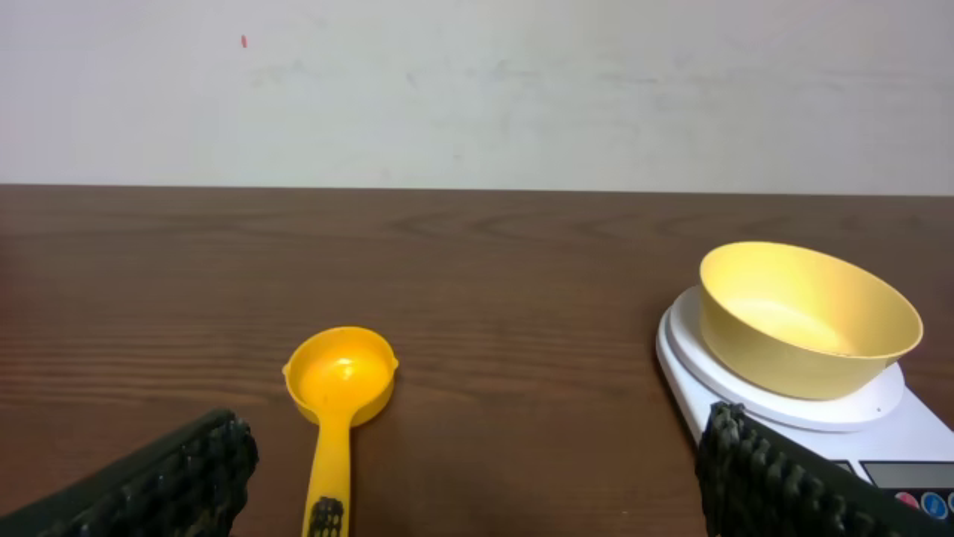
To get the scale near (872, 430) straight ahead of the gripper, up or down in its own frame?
It's down.

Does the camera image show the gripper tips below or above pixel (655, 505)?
In the camera image, the gripper tips are above pixel (655, 505).

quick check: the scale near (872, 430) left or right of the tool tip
I'd say right.

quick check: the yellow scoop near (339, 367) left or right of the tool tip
I'd say left.

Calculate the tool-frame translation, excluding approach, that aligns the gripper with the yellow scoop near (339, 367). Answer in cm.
Shift 9.1 centimeters left and 12.3 centimeters down.

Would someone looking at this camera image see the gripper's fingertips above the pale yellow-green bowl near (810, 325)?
No.

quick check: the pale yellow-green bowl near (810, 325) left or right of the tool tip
I'd say right.

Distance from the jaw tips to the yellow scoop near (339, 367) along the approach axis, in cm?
About 18.3 centimeters, forward only.

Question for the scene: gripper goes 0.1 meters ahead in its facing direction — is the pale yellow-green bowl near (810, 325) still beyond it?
Yes

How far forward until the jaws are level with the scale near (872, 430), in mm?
136 millimeters or so.

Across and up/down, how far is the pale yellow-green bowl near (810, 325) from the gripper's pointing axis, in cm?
You'd move 22.4 centimeters right and 10.6 centimeters down.

